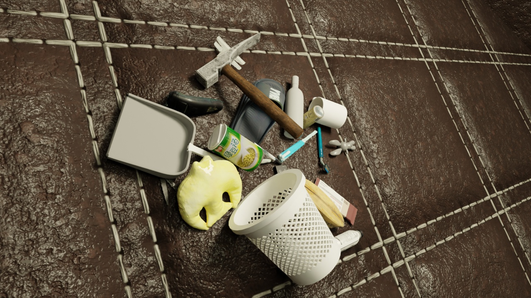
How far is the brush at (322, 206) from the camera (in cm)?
99.2
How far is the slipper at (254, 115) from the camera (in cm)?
99.3
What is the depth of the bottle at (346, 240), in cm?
100.7
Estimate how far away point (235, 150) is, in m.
0.846
